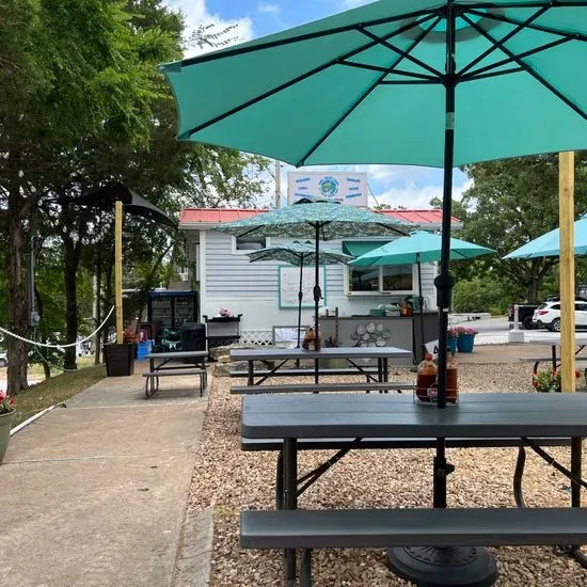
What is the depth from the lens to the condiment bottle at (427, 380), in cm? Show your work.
Edges: (428, 353), (425, 401)
Actual span across the line of sight ≈ 24.0 cm
Apparent span = √((428 − 425)² + (401 − 353)²) = 48 px
Focal length ≈ 530 px
Depth = focal length × actual span / apparent span = 530 × 24.0 / 48 = 265.0 cm
